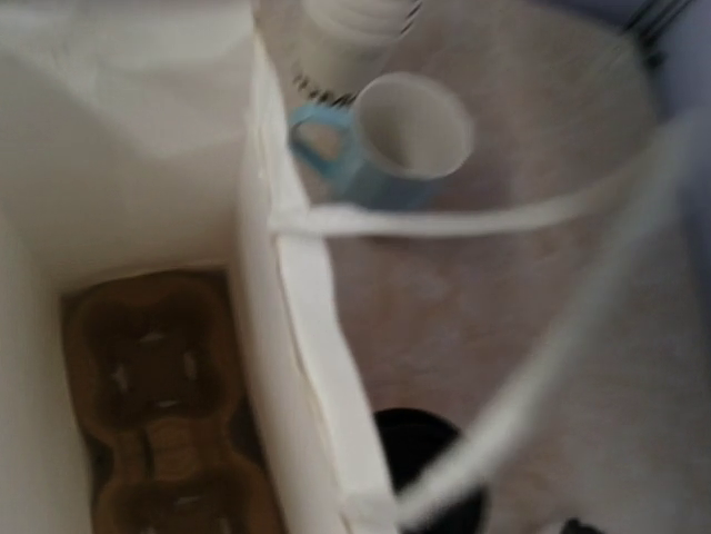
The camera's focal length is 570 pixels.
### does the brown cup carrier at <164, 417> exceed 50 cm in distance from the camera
no

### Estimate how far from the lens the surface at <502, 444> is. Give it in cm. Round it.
around 41 cm

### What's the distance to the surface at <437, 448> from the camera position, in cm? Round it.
around 28 cm

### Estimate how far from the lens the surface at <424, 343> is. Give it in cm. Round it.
around 43 cm

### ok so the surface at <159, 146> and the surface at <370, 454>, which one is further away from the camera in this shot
the surface at <159, 146>

